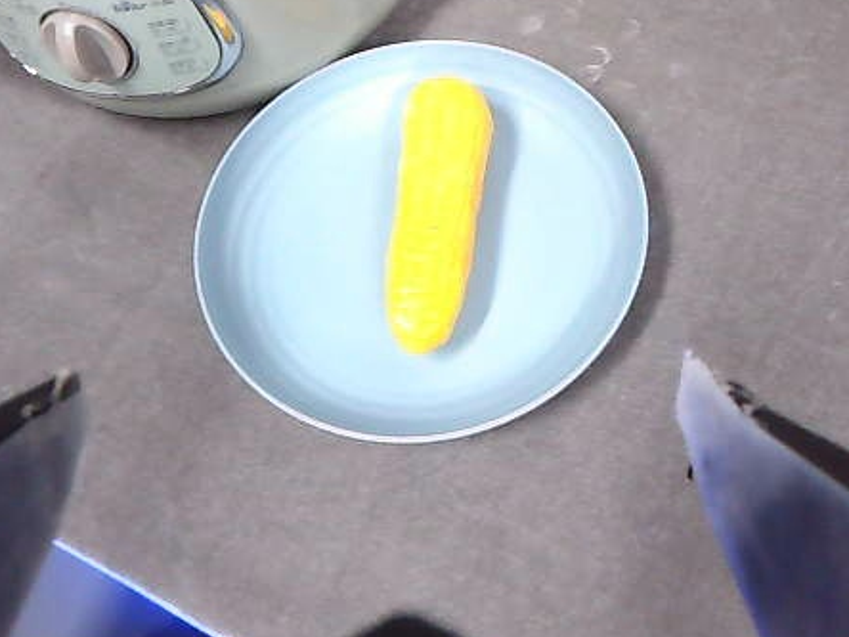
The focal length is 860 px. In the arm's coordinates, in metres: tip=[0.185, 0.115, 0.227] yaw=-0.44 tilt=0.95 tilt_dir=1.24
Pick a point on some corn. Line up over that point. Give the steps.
Corn: at (438, 213)
Going straight down, the gripper lands at: (476, 620)
Error right in the image ≈ -0.006 m
Error up in the image ≈ 0.149 m
Image right, in the arm's axes = (cos(yaw), sin(yaw)) = (cos(-0.44), sin(-0.44)) = (0.905, -0.426)
Image up, in the arm's axes = (-sin(yaw), cos(yaw)) = (0.426, 0.905)
Move = error right * image right + error up * image up = -0.006 * (0.905, -0.426) + 0.149 * (0.426, 0.905) = (0.058, 0.137) m
Goal = tip + move = (0.185, 0.115) + (0.058, 0.137) = (0.243, 0.252) m
Distance to move = sqrt(0.058^2 + 0.137^2) = 0.149 m
Lined up before the move (within 0.02 m)? 0.149 >= 0.02, so no
